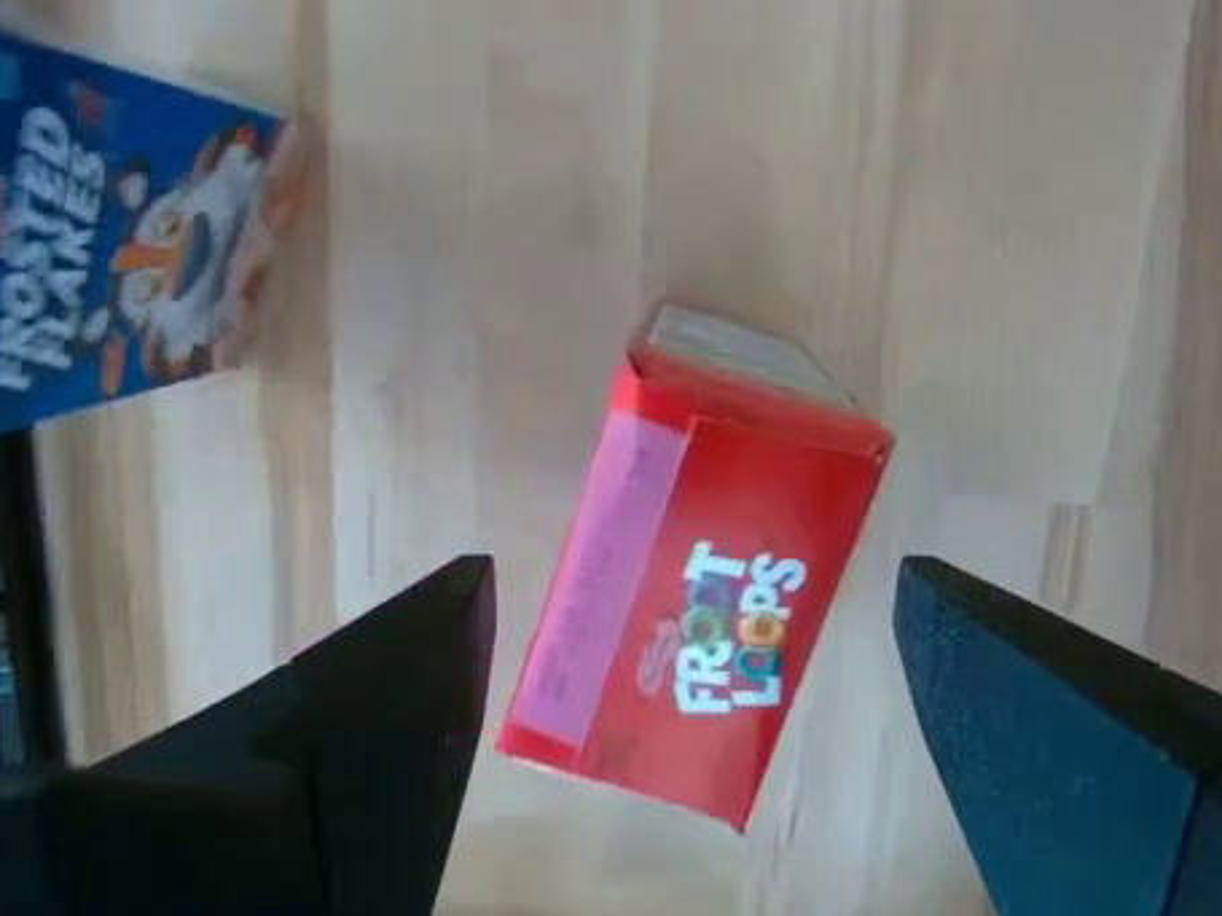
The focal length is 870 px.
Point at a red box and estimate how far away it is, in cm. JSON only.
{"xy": [699, 605], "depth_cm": 12.8}
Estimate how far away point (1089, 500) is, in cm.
24.6
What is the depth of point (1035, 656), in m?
0.078
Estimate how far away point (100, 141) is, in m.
0.164
